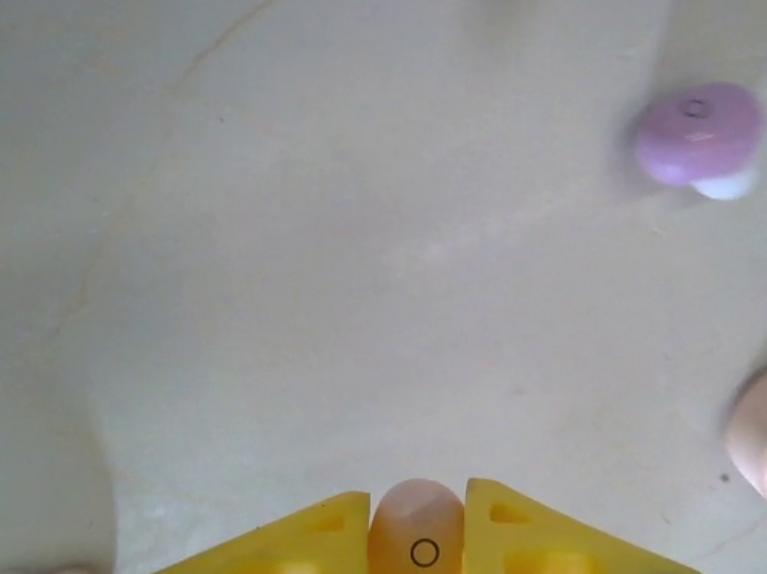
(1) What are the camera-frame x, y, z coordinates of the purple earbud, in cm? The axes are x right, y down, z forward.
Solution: (4.8, -2.6, 9.7)
